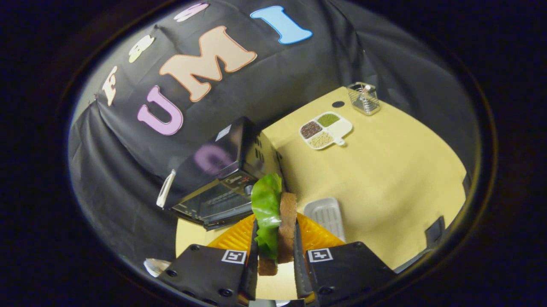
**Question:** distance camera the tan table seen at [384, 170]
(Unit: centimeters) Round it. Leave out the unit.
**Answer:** 26

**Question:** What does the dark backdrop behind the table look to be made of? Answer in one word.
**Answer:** Fabric

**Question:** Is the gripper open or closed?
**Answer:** Closed around something

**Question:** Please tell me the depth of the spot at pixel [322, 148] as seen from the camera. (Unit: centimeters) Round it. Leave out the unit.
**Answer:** 39

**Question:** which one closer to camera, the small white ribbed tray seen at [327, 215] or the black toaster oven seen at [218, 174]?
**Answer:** black toaster oven

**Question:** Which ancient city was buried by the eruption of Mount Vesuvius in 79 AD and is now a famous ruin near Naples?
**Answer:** The city was Pompeii.

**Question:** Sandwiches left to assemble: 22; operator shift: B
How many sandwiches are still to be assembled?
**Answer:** There are 22 sandwiches left to assemble.

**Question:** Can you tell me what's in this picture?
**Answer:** A gripper with orange fingers holds something green and leafy beside something brown, over a pale yellow table with a black toaster oven and a divided tray, in front of a dark backdrop with colourful letters.

